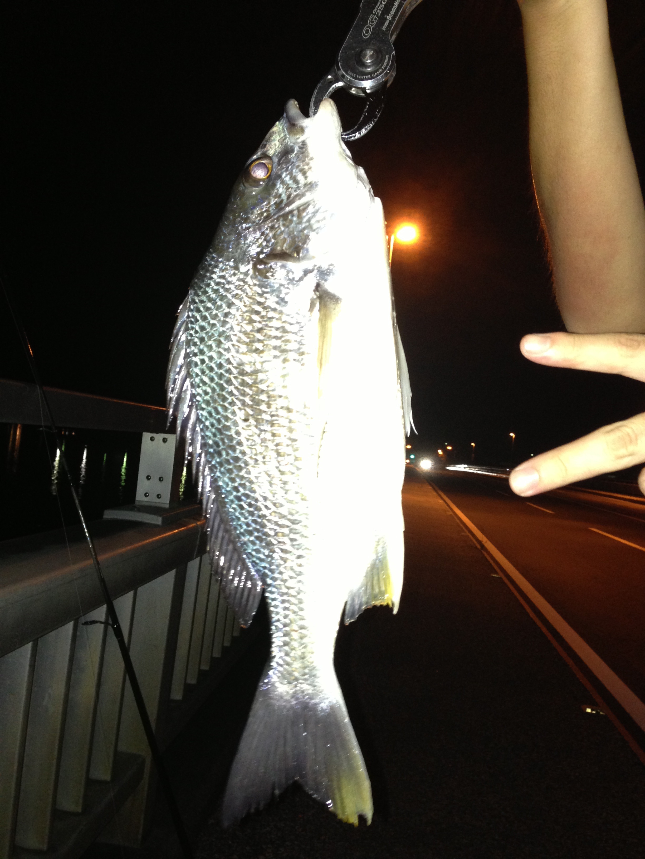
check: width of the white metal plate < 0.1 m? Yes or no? yes
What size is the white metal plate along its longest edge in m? about 0.14 m
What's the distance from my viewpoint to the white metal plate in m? about 1.36 m
